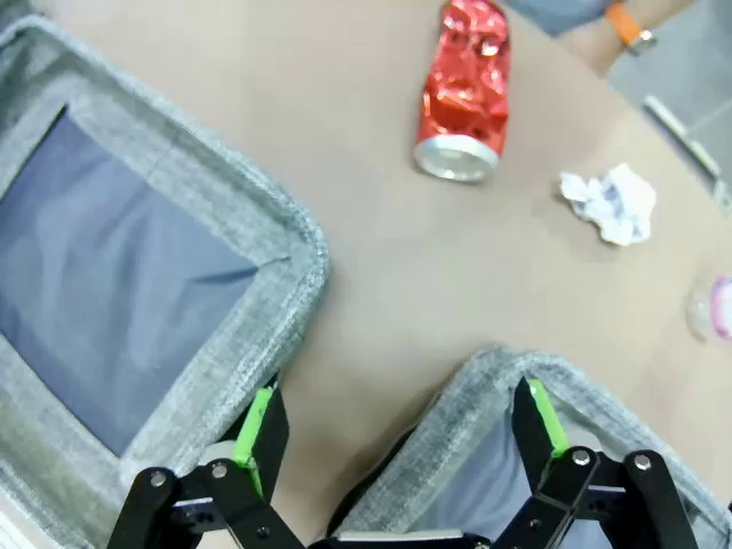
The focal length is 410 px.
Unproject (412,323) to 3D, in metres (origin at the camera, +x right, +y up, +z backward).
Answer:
(0.030, -0.023, -0.253)

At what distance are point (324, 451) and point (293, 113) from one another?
0.216 metres

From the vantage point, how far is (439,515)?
233 millimetres

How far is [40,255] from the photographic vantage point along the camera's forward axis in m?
0.229

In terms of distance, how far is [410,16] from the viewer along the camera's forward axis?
11.10 inches

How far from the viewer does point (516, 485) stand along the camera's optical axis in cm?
24.1

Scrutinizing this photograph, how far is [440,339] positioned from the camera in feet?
0.831

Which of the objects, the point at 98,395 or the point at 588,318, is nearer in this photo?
the point at 98,395

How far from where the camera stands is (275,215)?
23.4 centimetres

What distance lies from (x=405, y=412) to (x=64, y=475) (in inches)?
8.93

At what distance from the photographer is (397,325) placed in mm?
252

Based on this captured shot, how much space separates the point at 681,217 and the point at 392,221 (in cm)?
25.9

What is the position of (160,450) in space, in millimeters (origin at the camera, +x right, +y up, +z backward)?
(-120, -98, -216)

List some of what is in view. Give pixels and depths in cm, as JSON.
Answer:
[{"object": "red can", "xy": [463, 93], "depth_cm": 23.0}, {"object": "white paper wad", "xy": [609, 200], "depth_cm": 25.4}]

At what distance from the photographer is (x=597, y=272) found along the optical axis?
27.0cm

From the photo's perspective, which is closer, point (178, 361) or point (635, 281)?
point (178, 361)

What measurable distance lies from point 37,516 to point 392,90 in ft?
1.136

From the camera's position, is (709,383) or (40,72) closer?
(40,72)
